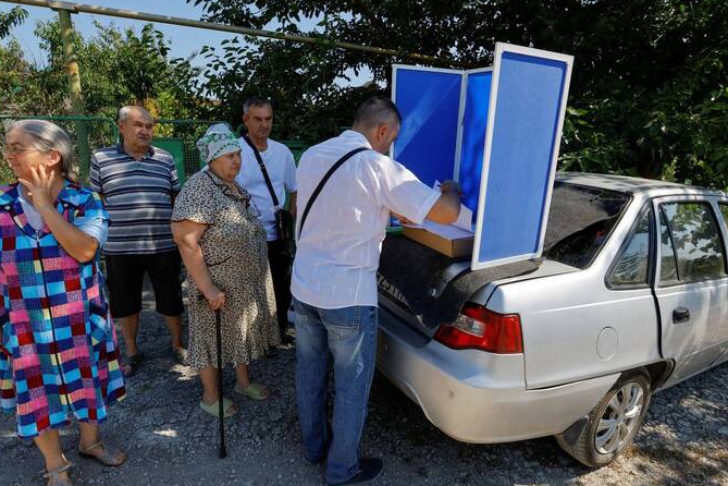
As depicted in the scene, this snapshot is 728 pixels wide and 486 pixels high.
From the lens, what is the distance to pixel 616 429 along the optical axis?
2.68m

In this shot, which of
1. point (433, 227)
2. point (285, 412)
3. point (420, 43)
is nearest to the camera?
point (433, 227)

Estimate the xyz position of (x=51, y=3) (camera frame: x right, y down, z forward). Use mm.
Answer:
(-2861, -2186, 4743)

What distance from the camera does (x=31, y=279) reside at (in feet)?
7.05

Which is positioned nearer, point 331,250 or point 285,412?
point 331,250

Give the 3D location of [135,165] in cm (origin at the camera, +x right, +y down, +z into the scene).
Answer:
(-147, -50, 330)

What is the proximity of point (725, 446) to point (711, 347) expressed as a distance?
1.97 feet

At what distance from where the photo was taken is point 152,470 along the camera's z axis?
2614 mm

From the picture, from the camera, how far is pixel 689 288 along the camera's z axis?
2.75m

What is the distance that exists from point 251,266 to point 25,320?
3.68ft

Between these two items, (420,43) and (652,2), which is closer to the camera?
(652,2)

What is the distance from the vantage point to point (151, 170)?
3.35m

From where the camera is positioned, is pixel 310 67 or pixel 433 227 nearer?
pixel 433 227

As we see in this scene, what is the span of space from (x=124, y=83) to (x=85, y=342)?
1342 cm

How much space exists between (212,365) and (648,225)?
257cm

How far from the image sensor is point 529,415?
7.46 ft

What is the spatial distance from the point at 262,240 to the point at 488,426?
5.41 feet

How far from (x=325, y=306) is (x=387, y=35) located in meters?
5.63

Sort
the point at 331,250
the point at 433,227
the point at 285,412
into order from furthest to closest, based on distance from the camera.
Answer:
the point at 285,412 > the point at 433,227 > the point at 331,250

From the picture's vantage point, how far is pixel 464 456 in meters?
2.77

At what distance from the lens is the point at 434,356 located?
2.34 meters

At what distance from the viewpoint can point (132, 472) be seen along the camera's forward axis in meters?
2.60

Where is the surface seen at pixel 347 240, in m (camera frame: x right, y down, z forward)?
(-0.07, -0.01, 2.18)
